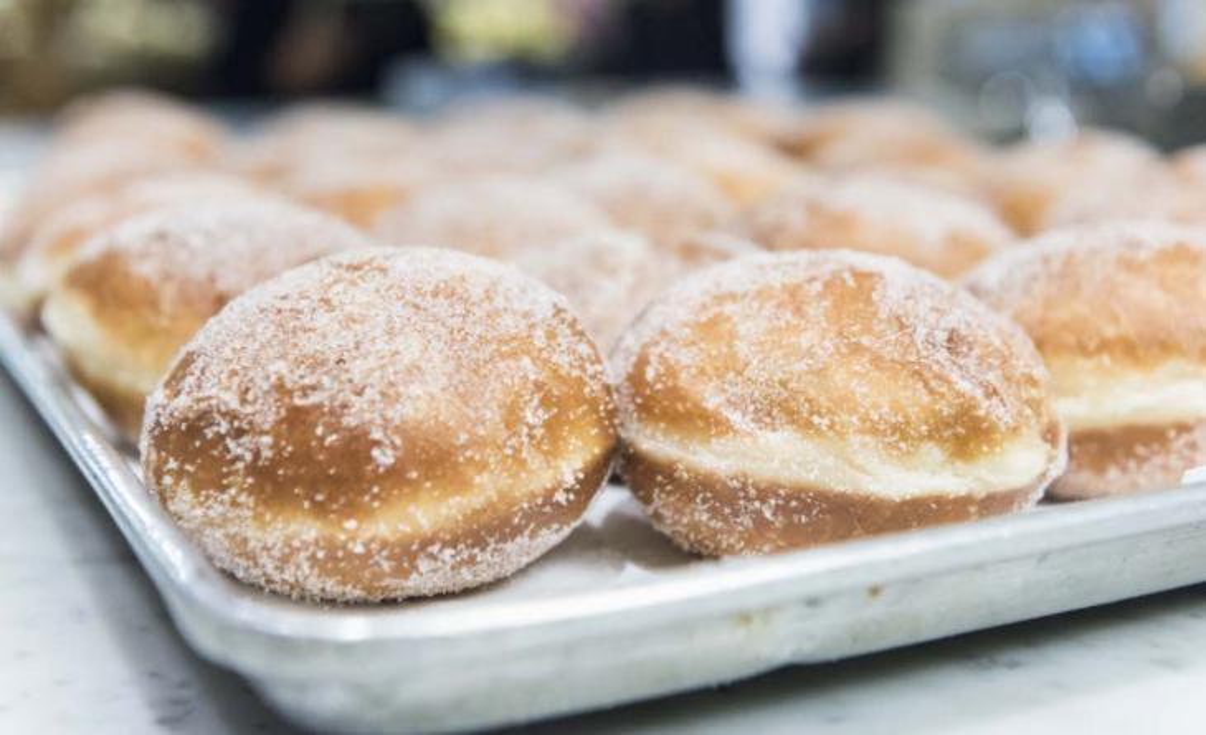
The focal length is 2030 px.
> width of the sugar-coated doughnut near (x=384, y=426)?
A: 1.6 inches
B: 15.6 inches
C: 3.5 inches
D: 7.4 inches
C
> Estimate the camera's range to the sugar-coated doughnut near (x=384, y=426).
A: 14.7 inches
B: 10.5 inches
A
